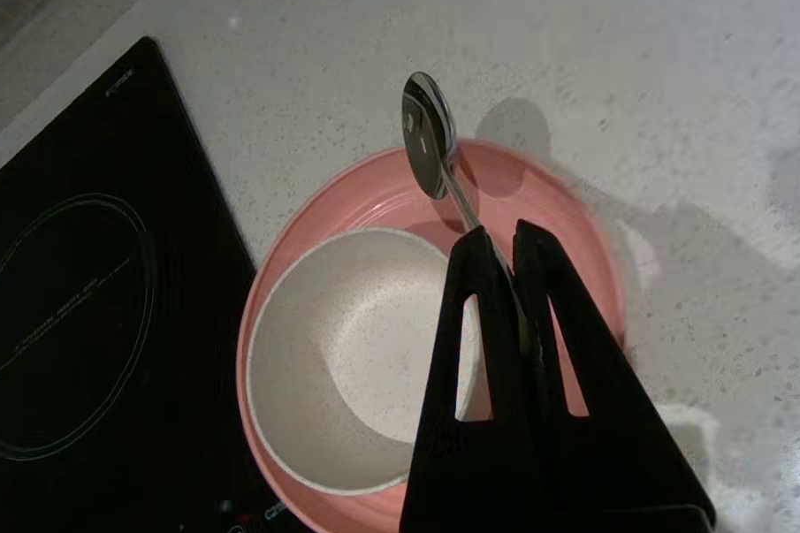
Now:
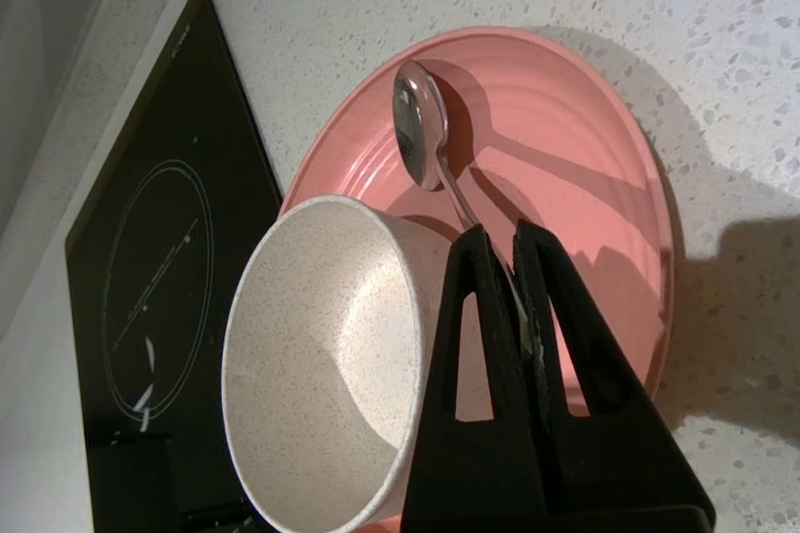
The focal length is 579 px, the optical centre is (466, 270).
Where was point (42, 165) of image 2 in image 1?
out of view
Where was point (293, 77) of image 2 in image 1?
[263, 139]
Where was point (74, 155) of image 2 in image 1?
out of view
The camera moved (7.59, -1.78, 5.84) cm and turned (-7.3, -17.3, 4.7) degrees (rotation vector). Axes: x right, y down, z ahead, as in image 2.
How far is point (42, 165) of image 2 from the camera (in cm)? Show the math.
Same point in image 1: out of view, so can't triangulate
Depth ≈ 57.6 cm
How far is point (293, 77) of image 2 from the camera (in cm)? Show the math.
Same point in image 1: (263, 139)
Lens distortion: small
Corrected for the turn = (263, 139) rotated by (7.3, 17.3, -4.7) degrees = (429, 79)
Shift in x = 429 − 293 = 136 px
Pixels from centre = 429 − 466 = -37 px
Depth = (focal length × move right − pixels from centre × move ahead) / shift = (579 × 7.59 − (-37) × 5.84) / 136 = (4394.61 − (-216.08)) / 136 = 4610.69 / 136 = 33.9 cm
